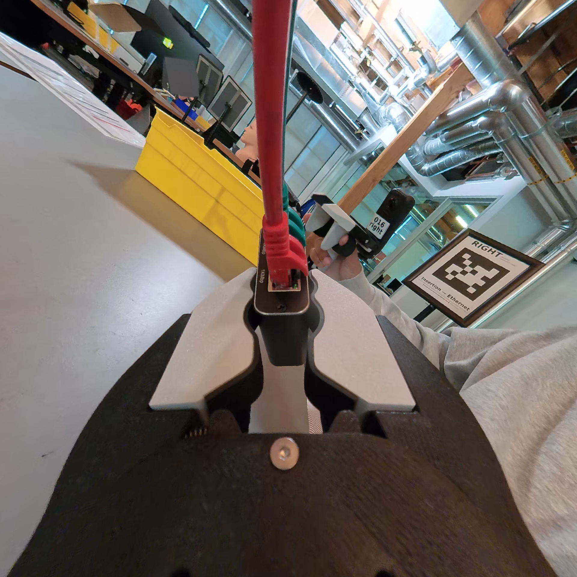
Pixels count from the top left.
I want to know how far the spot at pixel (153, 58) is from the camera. ~3.329 metres.
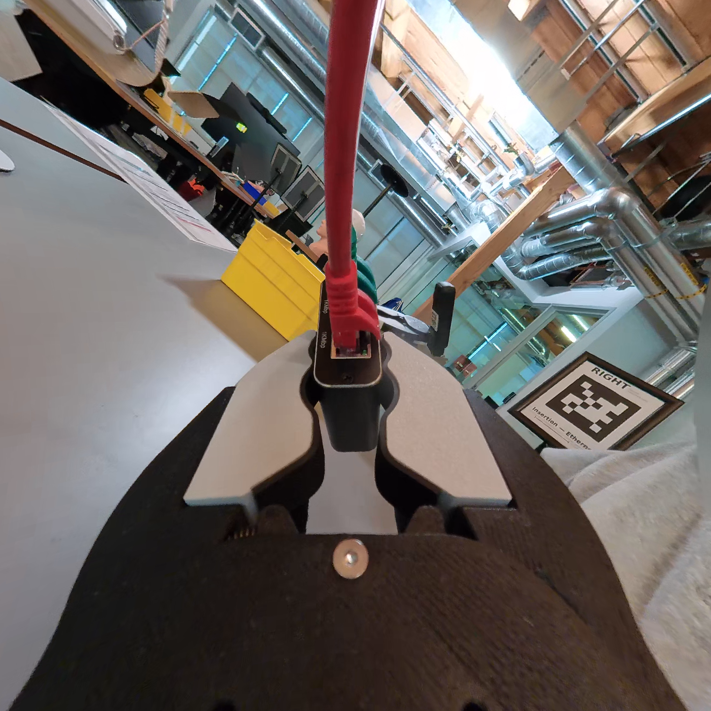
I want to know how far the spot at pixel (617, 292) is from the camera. ~3.019 metres.
